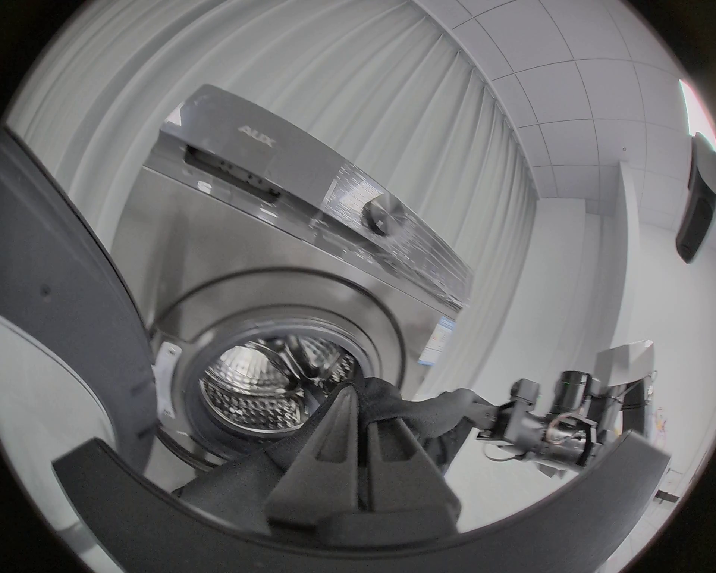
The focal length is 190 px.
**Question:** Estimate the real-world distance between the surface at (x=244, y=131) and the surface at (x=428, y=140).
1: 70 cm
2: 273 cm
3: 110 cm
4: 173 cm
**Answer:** 3

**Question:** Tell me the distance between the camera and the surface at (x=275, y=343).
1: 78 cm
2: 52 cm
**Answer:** 2

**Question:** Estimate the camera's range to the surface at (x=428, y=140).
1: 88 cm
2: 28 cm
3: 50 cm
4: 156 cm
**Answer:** 1

